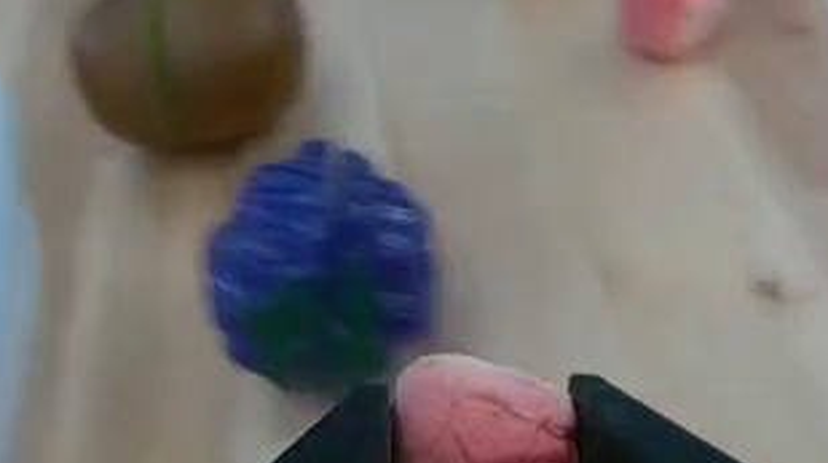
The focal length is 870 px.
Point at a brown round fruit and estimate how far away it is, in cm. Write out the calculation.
Pixel: (191, 54)
Opposite edges: (73, 73), (302, 50)
Apparent span = √((302 - 73)² + (73 - 50)²) = 230 px
Real span ≈ 6.3 cm
Distance = focal length × real span / apparent span = 870 × 6.3 / 230 = 23.8 cm
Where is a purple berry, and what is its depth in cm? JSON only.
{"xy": [320, 260], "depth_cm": 16.3}
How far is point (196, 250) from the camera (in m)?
0.233
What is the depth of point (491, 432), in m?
0.094
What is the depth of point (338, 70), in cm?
27.1
